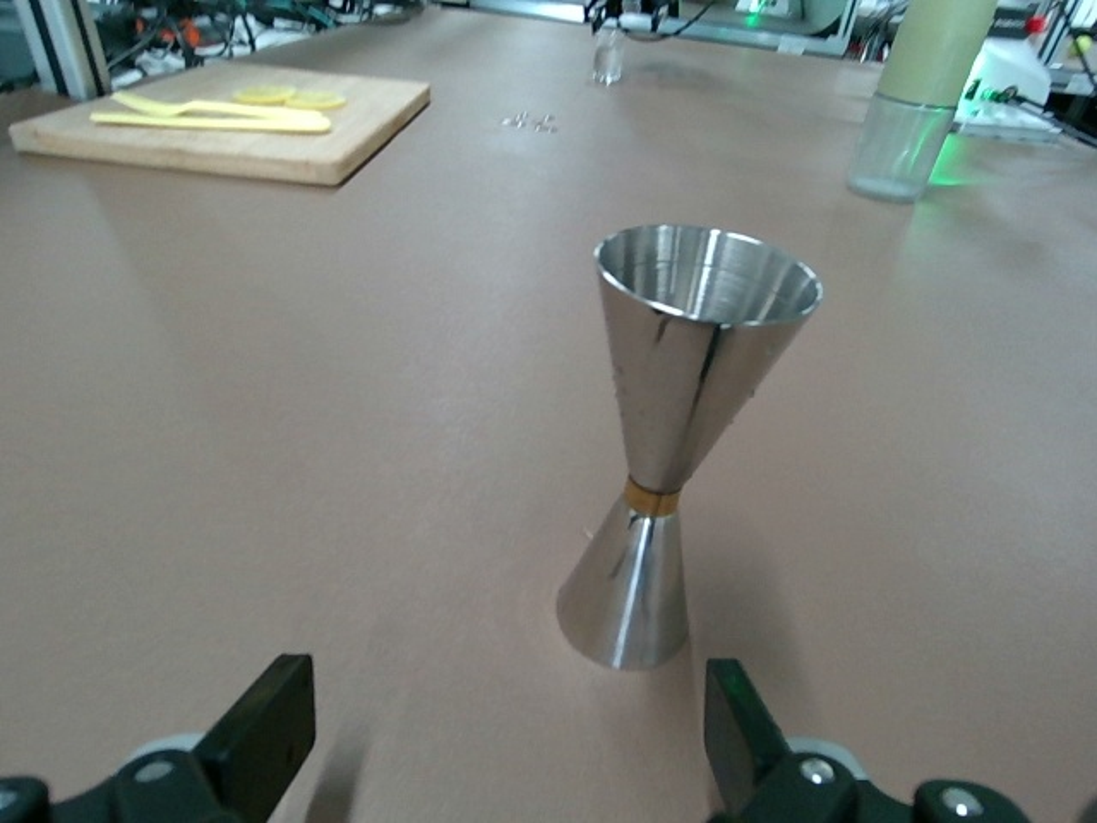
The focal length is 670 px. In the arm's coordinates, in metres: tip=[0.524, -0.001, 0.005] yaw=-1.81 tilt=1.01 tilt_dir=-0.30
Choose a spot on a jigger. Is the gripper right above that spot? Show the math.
Jigger: pixel (725, 309)
Where the gripper would land: (510, 710)
Offset right in the image ≈ 0.046 m
Offset up in the image ≈ 0.047 m
Image right, in the arm's axes = (cos(yaw), sin(yaw)) = (cos(-1.81), sin(-1.81)) = (-0.237, -0.972)
Image up, in the arm's axes = (-sin(yaw), cos(yaw)) = (0.972, -0.237)
Move = offset right · image right + offset up · image up = 0.046 · (-0.237, -0.972) + 0.047 · (0.972, -0.237) = (0.035, -0.056) m
Target = tip + move = (0.524, -0.001) + (0.035, -0.056) = (0.559, -0.057) m
Distance to move = √(0.035² + (-0.056)²) = 0.066 m
Lined up (within 0.02 m)? 0.066 ≥ 0.02, so no
